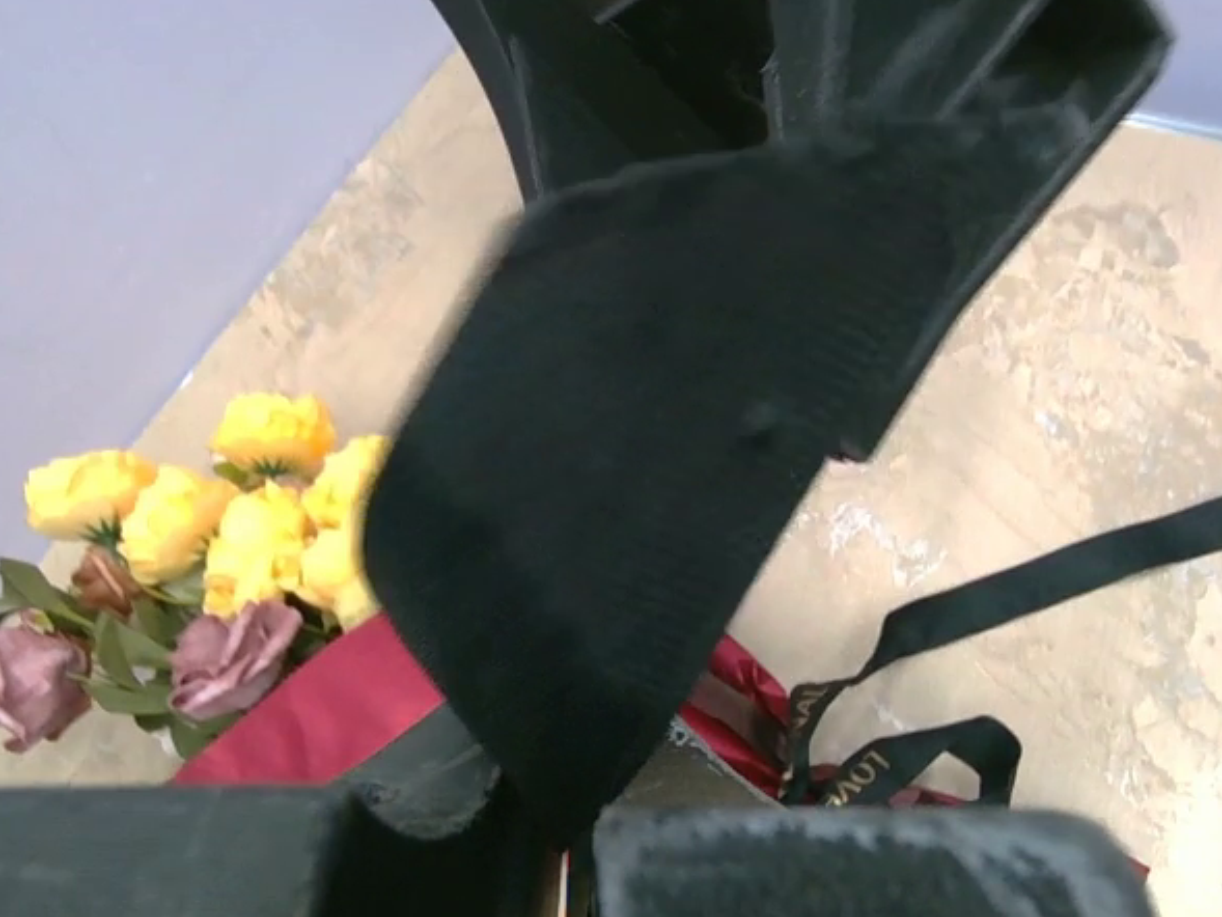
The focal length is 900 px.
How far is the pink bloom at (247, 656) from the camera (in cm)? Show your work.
Physical size: about 4.4 cm
Endpoints: (172, 675), (289, 646)
Size in pixels = sqrt((289 - 172)^2 + (675 - 646)^2) = 121 px
Distance = focal length * physical size / size in pixels = 900 * 4.4 / 121 = 32.7 cm
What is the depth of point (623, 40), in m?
0.199
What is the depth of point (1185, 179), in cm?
56.0
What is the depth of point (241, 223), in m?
0.580
